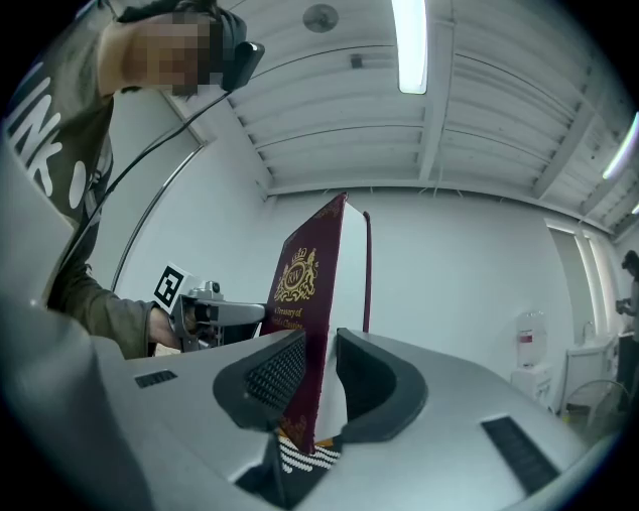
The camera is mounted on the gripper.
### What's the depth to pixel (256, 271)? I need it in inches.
The camera is 60.6 in from pixel (256, 271).

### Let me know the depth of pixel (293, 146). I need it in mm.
That's 1411 mm.

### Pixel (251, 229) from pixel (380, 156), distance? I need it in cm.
The distance is about 165.7 cm.

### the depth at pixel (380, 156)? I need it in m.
Estimated at 1.363 m.

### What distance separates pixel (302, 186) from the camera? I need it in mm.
Maybe 1703 mm.

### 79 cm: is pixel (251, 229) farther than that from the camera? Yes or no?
yes

